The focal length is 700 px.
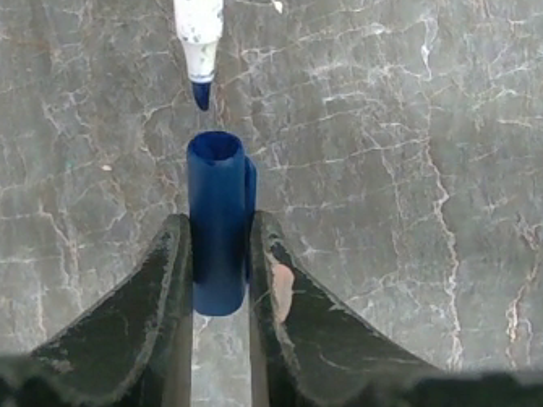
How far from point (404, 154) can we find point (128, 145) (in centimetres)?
12.2

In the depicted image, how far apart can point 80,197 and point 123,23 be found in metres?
0.08

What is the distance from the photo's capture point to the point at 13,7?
30.8cm

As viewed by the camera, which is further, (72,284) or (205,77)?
(72,284)

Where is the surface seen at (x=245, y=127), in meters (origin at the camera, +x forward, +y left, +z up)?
(0.308, 0.012, 0.034)

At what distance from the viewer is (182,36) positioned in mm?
115

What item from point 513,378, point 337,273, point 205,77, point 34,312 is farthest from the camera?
point 34,312

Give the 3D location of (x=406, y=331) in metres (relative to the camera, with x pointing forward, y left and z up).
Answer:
(0.318, -0.059, -0.056)

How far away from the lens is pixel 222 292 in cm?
14.5

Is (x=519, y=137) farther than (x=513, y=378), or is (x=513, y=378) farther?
(x=519, y=137)

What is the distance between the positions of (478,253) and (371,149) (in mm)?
63

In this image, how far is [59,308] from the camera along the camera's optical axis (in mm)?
335

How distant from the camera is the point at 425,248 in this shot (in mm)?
309

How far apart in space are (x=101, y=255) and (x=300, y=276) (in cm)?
23.4

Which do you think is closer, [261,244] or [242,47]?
[261,244]

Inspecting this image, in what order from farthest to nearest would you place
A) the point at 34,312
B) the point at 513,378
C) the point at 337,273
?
the point at 34,312 → the point at 337,273 → the point at 513,378

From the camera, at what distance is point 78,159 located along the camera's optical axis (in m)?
0.32

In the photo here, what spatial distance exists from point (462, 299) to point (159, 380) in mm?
257

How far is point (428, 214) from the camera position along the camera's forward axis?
0.31 metres

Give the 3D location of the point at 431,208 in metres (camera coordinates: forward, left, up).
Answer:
(0.306, -0.068, -0.001)

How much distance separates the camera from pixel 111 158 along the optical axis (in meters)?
0.32

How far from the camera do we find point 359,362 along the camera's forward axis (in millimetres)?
77

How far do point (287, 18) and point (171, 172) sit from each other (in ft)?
0.28
